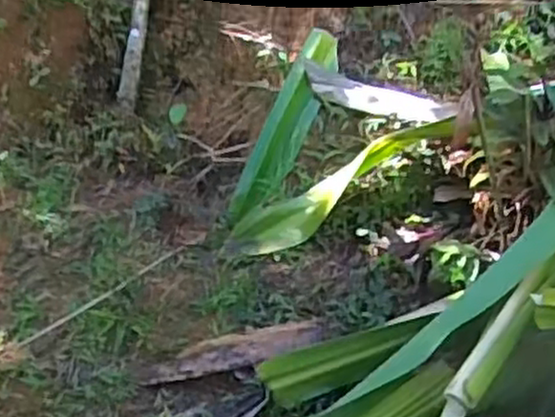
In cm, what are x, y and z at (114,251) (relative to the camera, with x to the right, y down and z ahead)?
(-36.4, 9.5, 167.8)

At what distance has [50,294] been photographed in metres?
1.606

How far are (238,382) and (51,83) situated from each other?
109.4 cm

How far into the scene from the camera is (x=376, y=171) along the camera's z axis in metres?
1.588

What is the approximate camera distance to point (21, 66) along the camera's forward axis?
204.7 cm

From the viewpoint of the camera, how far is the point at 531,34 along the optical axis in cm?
166.6

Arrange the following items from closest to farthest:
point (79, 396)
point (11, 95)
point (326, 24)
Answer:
point (79, 396) < point (326, 24) < point (11, 95)

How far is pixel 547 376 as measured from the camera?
113.0 centimetres

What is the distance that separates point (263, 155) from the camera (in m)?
1.753

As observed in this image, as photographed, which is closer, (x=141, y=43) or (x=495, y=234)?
(x=495, y=234)

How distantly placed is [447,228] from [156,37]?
45.27 inches

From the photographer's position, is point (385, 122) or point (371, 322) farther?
point (385, 122)

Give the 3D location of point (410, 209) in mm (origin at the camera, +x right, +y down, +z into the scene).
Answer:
(268, 3, 1518)

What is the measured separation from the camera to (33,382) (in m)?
1.434

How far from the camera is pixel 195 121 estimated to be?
7.327 feet

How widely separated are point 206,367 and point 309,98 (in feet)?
2.184

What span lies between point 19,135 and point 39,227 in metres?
0.354

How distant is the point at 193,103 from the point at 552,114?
50.09 inches

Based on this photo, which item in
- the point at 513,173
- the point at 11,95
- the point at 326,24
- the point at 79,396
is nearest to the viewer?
the point at 513,173

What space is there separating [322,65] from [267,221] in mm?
387

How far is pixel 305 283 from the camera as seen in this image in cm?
150.6

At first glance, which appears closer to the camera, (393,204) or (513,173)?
(513,173)

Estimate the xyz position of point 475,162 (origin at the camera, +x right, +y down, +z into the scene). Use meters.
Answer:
(0.344, -0.081, 1.308)
